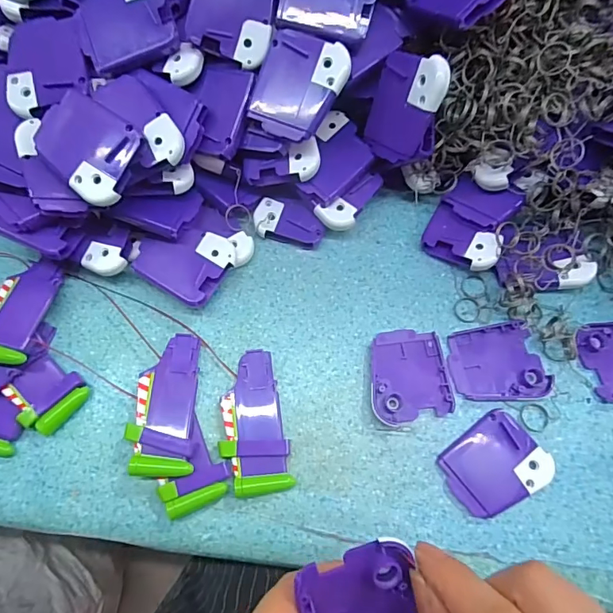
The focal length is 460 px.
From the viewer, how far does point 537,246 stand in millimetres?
316

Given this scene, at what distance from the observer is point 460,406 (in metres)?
0.31

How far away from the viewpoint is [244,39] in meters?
0.29

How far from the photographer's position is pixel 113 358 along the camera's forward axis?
1.018ft

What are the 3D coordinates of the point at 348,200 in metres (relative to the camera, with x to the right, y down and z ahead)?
(0.030, -0.075, 0.328)

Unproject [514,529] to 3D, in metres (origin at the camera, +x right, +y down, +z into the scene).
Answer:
(0.127, 0.137, 0.284)

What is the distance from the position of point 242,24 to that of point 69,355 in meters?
0.24

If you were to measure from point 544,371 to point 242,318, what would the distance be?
209 millimetres

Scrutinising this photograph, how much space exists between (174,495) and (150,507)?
23 mm

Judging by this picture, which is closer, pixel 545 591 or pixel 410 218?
pixel 545 591

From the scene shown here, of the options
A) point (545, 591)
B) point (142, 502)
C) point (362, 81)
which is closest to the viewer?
point (545, 591)

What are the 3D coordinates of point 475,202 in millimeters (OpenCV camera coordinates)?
(117, -72, 325)

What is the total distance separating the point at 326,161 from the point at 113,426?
23.3 centimetres

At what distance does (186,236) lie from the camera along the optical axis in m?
0.32

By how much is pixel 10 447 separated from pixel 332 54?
322mm

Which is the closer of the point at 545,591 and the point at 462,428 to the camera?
the point at 545,591

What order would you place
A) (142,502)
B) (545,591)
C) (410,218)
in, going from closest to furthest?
(545,591) < (142,502) < (410,218)

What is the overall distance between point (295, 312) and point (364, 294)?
0.05 metres

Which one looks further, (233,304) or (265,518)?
(233,304)

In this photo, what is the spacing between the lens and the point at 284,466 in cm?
28.6

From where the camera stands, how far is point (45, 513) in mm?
278

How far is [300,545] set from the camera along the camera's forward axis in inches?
10.96

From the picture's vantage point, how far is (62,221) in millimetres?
296
